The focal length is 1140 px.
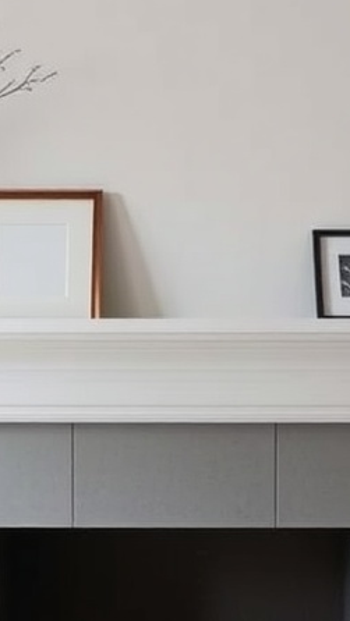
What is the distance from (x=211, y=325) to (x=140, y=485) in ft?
1.39

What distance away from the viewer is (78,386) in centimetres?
257

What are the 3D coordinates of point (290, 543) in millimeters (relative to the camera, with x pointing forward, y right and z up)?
(2927, 301, -607)

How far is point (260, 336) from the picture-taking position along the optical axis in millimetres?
2480

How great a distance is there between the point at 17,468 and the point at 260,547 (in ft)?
2.34

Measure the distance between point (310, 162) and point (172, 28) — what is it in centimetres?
47

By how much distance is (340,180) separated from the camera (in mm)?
2788

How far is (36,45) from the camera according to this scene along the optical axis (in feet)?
9.27

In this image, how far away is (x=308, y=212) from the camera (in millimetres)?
2783

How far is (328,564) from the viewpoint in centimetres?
292

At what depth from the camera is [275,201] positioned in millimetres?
2787

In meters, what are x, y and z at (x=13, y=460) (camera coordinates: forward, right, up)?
(2.61, -0.37, -0.35)

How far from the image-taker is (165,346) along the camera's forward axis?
8.24 feet

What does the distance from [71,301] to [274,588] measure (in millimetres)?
919

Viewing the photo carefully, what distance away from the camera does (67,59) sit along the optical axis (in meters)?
2.82

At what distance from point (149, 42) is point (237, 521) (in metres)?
1.18

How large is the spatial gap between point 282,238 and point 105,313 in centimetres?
47

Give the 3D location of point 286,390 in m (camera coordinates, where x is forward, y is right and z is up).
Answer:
(2.56, 0.25, -0.18)
